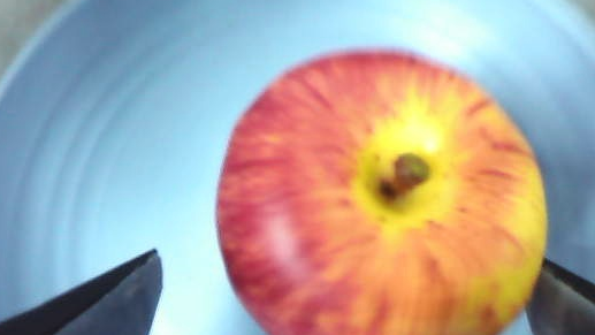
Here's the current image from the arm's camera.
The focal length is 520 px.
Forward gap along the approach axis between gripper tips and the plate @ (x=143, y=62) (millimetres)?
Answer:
66
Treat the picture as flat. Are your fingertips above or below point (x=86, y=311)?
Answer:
above
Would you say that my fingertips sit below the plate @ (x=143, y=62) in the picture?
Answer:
yes
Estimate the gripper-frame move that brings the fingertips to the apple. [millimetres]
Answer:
right 5 / up 30 / back 30
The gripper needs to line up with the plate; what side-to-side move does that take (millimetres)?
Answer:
left 71
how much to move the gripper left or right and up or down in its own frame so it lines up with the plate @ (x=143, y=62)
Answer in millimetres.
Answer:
left 71 / up 40
